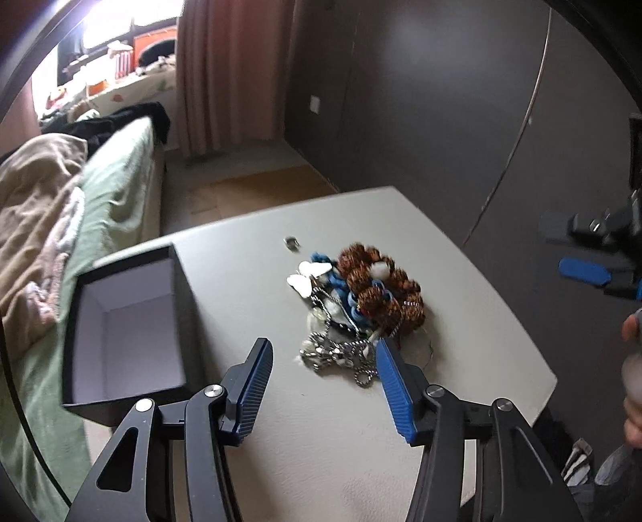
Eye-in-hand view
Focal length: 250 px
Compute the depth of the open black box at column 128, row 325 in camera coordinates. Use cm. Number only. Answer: 16.7
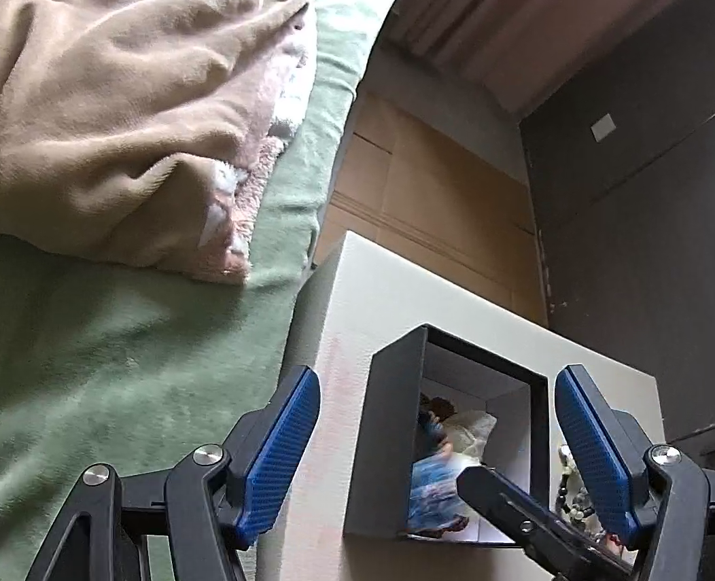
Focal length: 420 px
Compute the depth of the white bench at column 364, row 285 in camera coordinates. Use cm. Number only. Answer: 28.8
